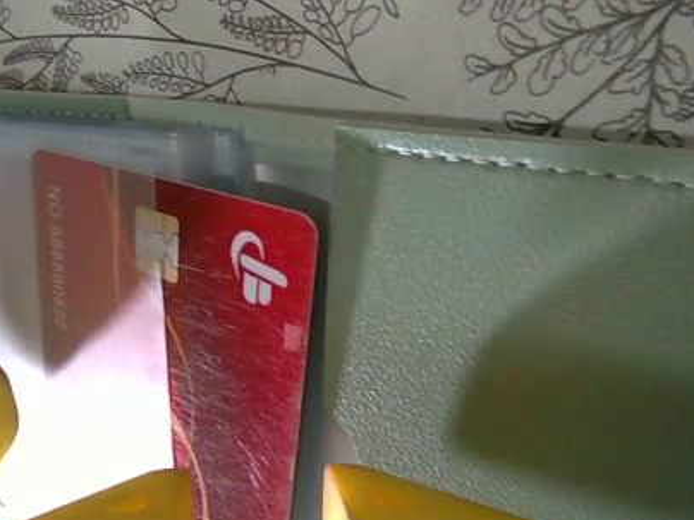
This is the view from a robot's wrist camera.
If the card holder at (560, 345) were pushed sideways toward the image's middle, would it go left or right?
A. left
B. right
A
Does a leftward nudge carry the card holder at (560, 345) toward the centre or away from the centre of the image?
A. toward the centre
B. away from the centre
A
